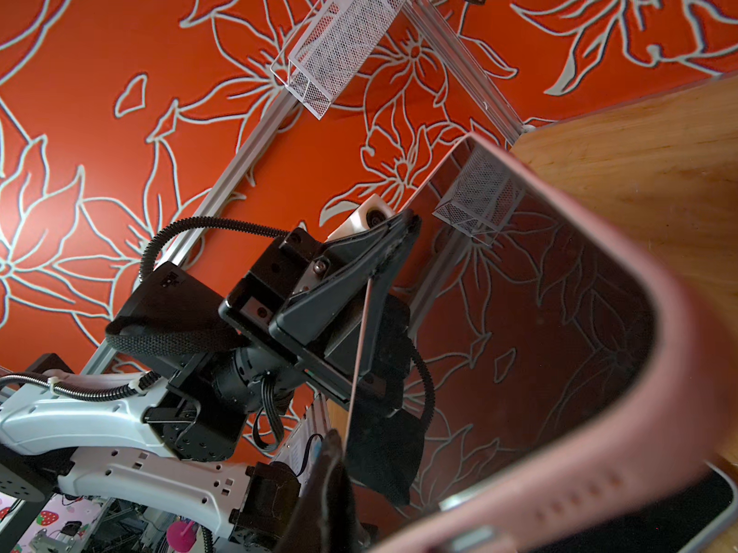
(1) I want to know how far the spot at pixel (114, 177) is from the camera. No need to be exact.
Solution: roughly 56 centimetres
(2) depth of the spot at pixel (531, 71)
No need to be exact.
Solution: roughly 58 centimetres
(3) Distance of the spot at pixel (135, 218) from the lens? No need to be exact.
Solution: roughly 58 centimetres
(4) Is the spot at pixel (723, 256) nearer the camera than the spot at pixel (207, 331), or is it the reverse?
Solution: the spot at pixel (207, 331)
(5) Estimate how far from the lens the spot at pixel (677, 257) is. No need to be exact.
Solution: roughly 30 centimetres
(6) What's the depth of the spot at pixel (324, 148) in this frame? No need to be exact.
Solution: roughly 64 centimetres
